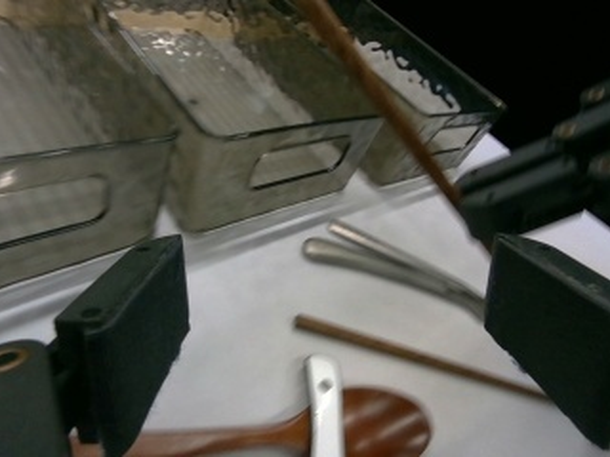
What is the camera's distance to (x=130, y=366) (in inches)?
2.82

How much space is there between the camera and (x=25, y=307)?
0.190 metres

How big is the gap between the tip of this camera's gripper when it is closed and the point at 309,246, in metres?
0.165

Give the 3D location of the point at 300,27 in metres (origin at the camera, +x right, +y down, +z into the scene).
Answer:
(-0.004, -0.181, 0.371)

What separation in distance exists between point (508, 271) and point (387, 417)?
136 millimetres

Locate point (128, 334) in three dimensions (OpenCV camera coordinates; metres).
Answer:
(-0.030, 0.018, 0.070)

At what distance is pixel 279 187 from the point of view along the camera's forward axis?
0.892 feet

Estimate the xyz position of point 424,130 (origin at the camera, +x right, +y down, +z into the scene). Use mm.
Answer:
(94, -77, 326)

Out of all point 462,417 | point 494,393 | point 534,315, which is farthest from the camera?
point 494,393

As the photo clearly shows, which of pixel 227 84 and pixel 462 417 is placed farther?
pixel 227 84

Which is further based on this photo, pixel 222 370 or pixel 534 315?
pixel 222 370

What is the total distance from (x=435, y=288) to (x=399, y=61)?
0.299 metres

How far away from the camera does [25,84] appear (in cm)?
28.6

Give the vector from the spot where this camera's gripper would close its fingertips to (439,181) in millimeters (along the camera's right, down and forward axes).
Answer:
(40, -25, 39)

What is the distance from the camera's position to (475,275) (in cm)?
33.4

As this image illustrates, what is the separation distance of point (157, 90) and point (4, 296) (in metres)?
0.124

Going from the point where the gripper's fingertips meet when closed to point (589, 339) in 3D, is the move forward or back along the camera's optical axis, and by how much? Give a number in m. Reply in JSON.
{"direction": "back", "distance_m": 0.042}

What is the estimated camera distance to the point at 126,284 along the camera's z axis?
7.5cm

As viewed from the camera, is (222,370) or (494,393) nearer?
(222,370)

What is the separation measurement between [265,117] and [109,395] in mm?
334

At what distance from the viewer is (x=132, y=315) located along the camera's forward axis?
7.1cm

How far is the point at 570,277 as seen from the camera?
7.7 centimetres

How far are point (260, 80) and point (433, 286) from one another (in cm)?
25.5

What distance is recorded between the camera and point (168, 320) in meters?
0.088

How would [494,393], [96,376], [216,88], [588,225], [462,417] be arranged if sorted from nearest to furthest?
[96,376]
[462,417]
[494,393]
[216,88]
[588,225]

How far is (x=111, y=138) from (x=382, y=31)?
35.6 cm

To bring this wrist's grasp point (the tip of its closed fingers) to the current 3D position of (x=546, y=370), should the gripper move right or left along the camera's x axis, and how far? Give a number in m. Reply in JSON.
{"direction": "right", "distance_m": 0.039}
